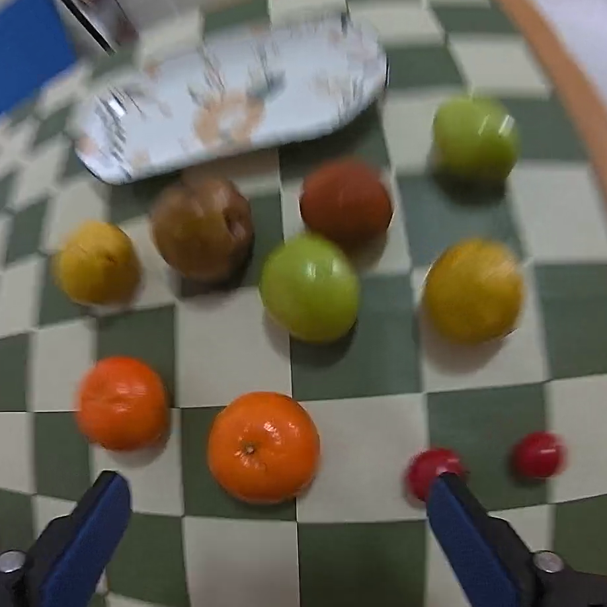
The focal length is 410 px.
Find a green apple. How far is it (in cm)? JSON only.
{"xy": [307, 286], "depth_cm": 20.7}
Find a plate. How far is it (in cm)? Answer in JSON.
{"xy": [252, 90], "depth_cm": 27.9}
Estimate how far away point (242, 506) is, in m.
0.247
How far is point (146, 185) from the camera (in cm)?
30.2
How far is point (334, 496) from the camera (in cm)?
23.3
